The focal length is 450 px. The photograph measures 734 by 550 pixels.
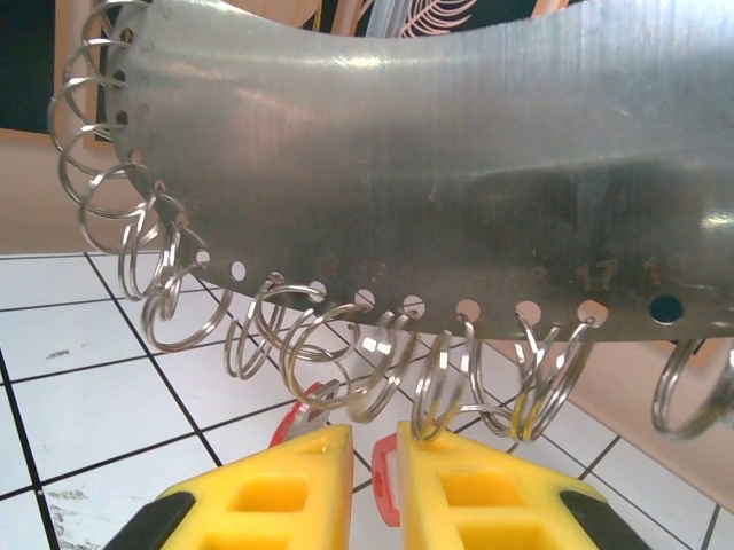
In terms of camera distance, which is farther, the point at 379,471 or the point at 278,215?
the point at 379,471

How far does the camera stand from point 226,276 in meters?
0.10

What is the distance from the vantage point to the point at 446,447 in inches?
3.03

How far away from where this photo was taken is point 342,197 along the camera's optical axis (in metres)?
0.08

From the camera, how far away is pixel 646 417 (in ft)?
1.69

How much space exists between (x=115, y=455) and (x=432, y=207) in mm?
316

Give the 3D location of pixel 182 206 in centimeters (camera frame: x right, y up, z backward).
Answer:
(-3.9, 1.6, -9.7)

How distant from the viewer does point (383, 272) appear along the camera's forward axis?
82mm

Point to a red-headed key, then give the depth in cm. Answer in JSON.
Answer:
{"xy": [383, 487], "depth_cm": 34.1}

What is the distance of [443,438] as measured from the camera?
8.0 cm

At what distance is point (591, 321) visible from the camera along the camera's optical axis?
2.67 inches

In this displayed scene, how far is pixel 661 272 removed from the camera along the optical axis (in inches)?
2.47

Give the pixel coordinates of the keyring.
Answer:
(422, 431)

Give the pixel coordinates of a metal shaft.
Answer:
[295,415]

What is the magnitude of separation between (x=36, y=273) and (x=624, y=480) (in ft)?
2.04

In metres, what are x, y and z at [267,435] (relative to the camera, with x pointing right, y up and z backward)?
(-0.077, -0.121, -0.351)

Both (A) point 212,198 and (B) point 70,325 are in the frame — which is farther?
(B) point 70,325

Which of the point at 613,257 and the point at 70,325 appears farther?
the point at 70,325

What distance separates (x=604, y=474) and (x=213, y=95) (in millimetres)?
489
